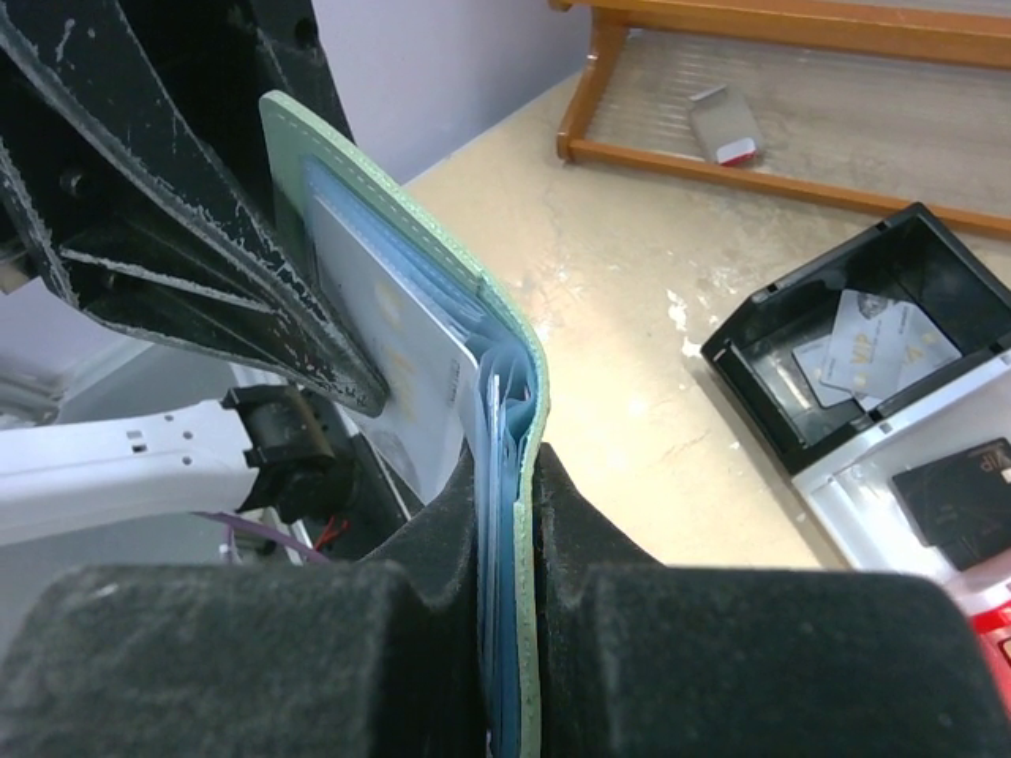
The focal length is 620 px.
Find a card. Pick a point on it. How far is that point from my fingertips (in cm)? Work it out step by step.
Where the fingertips would meet: at (511, 453), depth ≈ 15.0 cm
Card: at (864, 356), depth ≈ 48.6 cm
Ahead = object depth - fingertip depth = 48.6 - 15.0 = 33.6 cm
Right of the fingertips ≈ 27.7 cm
Down from the fingertips ≈ -4.0 cm
Straight-line distance = √(ahead² + right² + down²) = √(33.6² + 27.7² + (-4.0)²) = 43.7 cm
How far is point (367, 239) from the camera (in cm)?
11.9
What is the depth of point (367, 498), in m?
0.54
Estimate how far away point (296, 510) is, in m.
0.47
